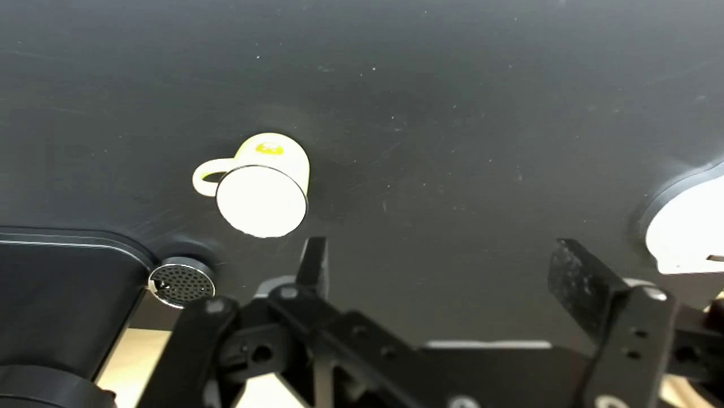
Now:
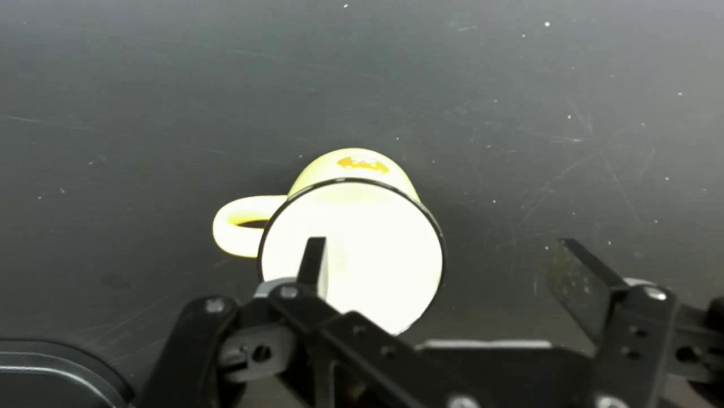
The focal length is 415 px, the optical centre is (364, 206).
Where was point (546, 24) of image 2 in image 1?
[373, 68]
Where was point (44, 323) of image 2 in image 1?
[101, 221]
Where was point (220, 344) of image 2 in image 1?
on the gripper
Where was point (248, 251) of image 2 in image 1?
[210, 194]
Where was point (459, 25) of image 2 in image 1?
[324, 68]
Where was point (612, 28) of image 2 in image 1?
[411, 71]
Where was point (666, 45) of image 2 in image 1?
[443, 81]
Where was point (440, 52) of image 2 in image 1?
[315, 82]
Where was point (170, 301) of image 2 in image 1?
[173, 211]
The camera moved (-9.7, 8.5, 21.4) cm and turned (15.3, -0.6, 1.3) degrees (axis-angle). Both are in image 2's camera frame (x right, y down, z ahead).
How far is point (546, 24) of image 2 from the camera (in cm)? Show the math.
Match in image 1: (373, 68)
Lens distortion: small
Without the rotation = (373, 68) rotated by (-15.3, 0.6, -1.3) degrees = (375, 183)
Shift in x = 375 − 546 = -171 px
Pixels from centre = 375 − 364 = 11 px
Depth = (focal length × move right − pixels from centre × move ahead) / shift = (415 × (-9.7) − 11 × 21.4) / (-171) = (-4025.5 − 235.4) / (-171) = -4260.9 / (-171) = 24.9 cm
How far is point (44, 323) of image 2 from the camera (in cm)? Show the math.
Match in image 1: (101, 221)
Lens distortion: small
Without the rotation = (101, 221) rotated by (-15.3, 0.6, -1.3) degrees = (96, 342)
Shift in x = 96 − 44 = 52 px
Pixels from centre = 96 − 364 = -268 px
Depth = (focal length × move right − pixels from centre × move ahead) / shift = (415 × (-9.7) − (-268) × 21.4) / 52 = (-4025.5 − (-5735.2)) / 52 = 1709.7 / 52 = 32.9 cm
